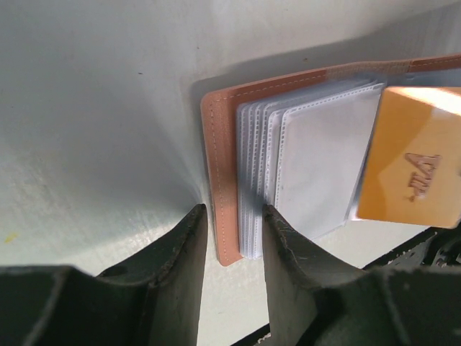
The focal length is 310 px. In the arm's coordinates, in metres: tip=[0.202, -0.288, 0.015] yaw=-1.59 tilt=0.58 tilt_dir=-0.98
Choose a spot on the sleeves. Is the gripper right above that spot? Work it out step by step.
Sleeves: pixel (324, 155)
Spot straight below the gripper: (229, 206)
Gap right in the image ≈ 0.041 m
Gap up in the image ≈ 0.026 m
Image right, in the arm's axes = (cos(yaw), sin(yaw)) = (cos(-1.59), sin(-1.59)) = (-0.019, -1.000)
Image up, in the arm's axes = (-sin(yaw), cos(yaw)) = (1.000, -0.019)
Move = gap right × image right + gap up × image up = 0.041 × (-0.019, -1.000) + 0.026 × (1.000, -0.019) = (0.025, -0.041) m
New position = tip + move = (0.202, -0.288) + (0.025, -0.041) = (0.227, -0.329) m
Length of the move = √(0.025² + (-0.041)²) = 0.048 m
Lined up (within 0.02 m)? 0.048 ≥ 0.02, so no
